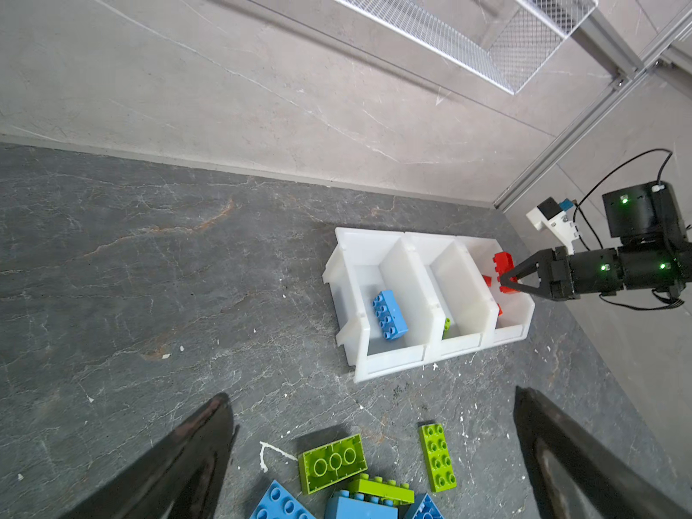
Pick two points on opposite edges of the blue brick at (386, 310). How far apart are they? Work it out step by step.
True size ≈ 6.6 cm
Opposite edges: (379, 293), (398, 337)
Apparent size = √((398 − 379)² + (337 − 293)²) = 48 px
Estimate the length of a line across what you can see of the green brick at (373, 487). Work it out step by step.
True size ≈ 6.9 cm
Opposite edges: (350, 482), (414, 498)
Apparent size = √((414 − 350)² + (498 − 482)²) = 66 px
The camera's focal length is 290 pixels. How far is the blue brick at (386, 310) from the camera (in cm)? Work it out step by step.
Distance = focal length × true size ÷ apparent size = 290 × 6.6 ÷ 48 = 39.9 cm
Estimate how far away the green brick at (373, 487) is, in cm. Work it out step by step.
Distance = focal length × true size ÷ apparent size = 290 × 6.9 ÷ 66 = 30.3 cm
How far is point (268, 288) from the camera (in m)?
0.391
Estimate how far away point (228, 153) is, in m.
0.487
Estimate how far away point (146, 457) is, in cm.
7.2
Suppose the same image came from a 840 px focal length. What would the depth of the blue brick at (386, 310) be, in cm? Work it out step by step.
Distance = focal length × true size ÷ apparent size = 840 × 6.6 ÷ 48 = 115.5 cm
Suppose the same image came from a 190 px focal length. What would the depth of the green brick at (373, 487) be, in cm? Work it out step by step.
Distance = focal length × true size ÷ apparent size = 190 × 6.9 ÷ 66 = 19.9 cm
